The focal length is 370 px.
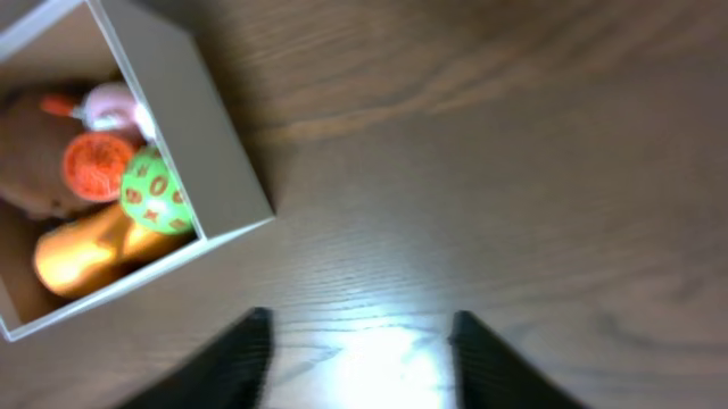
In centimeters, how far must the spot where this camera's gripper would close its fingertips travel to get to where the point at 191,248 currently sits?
17.3

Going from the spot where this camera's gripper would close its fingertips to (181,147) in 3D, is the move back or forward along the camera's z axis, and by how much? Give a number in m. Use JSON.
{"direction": "forward", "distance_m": 0.154}

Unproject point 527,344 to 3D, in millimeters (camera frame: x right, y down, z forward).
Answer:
(133, 114, 294)

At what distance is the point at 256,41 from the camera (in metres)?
0.316

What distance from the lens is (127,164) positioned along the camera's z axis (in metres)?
0.264

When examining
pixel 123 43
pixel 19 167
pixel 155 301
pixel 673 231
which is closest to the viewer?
pixel 123 43

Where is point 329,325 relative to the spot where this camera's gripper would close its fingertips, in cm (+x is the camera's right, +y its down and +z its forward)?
(-2.7, 7.4, 23.1)

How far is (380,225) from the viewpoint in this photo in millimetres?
309

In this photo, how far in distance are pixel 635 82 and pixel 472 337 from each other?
0.904ft

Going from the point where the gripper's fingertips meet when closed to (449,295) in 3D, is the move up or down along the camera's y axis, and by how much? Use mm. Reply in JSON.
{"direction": "down", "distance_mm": 42}

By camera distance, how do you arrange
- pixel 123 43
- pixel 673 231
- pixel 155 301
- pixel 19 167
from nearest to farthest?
pixel 123 43 → pixel 673 231 → pixel 19 167 → pixel 155 301

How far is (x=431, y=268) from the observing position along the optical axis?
30.3 cm

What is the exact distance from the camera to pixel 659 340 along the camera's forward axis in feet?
0.900

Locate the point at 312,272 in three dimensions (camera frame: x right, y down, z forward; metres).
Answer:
(-0.042, 0.061, 0.325)

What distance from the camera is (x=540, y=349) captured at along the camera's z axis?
292mm

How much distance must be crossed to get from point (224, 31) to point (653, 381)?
44.7cm

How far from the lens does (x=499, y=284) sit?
294 mm

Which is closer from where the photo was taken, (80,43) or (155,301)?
(80,43)

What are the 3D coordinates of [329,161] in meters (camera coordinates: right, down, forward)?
(-0.026, -0.035, 0.312)

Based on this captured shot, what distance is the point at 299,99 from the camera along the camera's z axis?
313 mm

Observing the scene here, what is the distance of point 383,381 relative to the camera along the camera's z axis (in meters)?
0.321

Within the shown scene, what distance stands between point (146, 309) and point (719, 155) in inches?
19.53

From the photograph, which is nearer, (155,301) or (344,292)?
(344,292)

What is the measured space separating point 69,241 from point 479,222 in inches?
12.87

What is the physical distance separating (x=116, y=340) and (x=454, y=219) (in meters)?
0.358

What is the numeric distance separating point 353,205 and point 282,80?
0.402 feet

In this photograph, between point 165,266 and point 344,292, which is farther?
point 344,292
